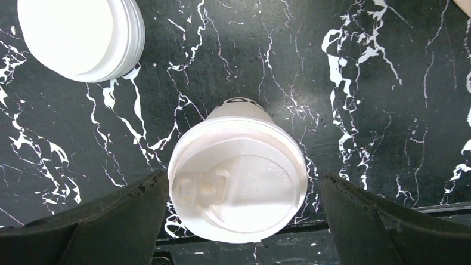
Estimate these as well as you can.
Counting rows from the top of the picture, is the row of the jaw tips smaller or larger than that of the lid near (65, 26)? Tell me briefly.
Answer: The row number is larger for the jaw tips.
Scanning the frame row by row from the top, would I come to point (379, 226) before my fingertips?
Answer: No.
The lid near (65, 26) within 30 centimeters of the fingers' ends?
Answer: yes
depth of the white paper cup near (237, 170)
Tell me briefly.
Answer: Close to 15 centimeters.
